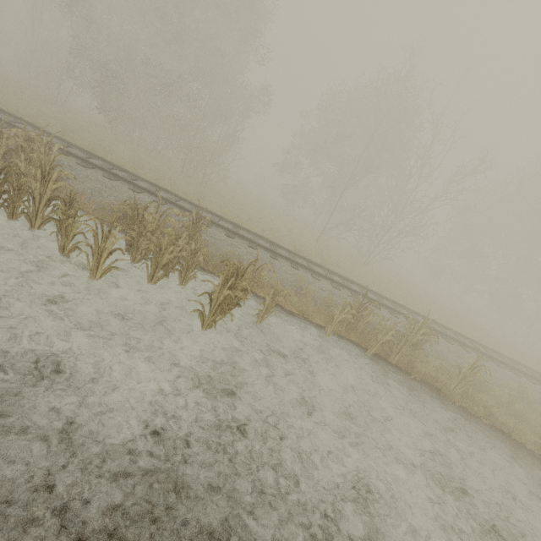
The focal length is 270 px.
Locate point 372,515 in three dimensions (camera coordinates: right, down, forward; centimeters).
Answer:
(157, 376, 416)

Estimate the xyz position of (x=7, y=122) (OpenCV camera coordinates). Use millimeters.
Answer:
(-9696, -5432, 9961)

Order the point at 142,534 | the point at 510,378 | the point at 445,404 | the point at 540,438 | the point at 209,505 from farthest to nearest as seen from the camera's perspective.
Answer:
the point at 510,378, the point at 540,438, the point at 445,404, the point at 209,505, the point at 142,534

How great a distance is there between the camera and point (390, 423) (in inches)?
253

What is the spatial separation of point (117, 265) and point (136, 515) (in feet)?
18.4

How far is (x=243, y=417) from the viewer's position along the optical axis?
4.64m

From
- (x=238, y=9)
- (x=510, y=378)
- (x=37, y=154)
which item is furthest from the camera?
(x=238, y=9)

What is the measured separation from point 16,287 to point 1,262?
2.94 feet

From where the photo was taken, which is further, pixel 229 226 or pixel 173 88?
pixel 173 88

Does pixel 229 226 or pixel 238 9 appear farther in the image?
pixel 238 9

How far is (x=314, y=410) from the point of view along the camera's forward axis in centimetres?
561

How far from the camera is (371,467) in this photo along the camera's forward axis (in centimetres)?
499

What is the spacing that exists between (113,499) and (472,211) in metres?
34.6

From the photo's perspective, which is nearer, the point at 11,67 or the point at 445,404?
the point at 445,404

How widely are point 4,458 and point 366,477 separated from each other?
5.13m

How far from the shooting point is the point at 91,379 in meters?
3.98

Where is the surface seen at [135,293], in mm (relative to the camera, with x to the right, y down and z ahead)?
(-3158, 544, 6336)

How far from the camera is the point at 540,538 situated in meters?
5.36

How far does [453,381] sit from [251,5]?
85.2 feet

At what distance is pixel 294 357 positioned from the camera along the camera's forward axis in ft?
22.9

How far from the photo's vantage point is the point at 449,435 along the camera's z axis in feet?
23.1

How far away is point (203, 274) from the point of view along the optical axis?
28.2 feet

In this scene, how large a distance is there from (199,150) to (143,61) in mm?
6068
